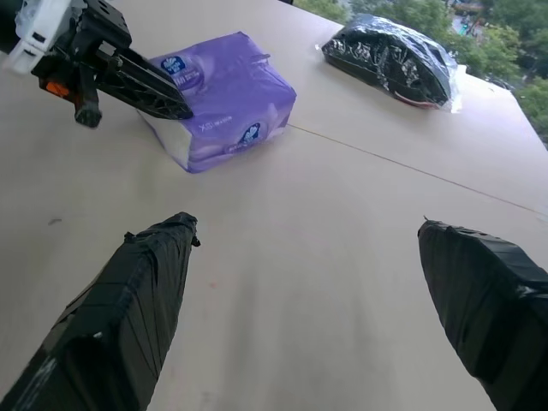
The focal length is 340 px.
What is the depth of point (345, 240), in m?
0.267
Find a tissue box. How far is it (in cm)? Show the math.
Location: (241, 100)
Endpoints: (191, 47), (241, 152)
Size in pixels = √((241 - 191)² + (152 - 47)²) = 116 px
Physical size ≈ 9.6 cm
Depth = focal length · physical size / size in pixels = 340 · 9.6 / 116 = 28.1 cm
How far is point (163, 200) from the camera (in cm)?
24.4
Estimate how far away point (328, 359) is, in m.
0.203
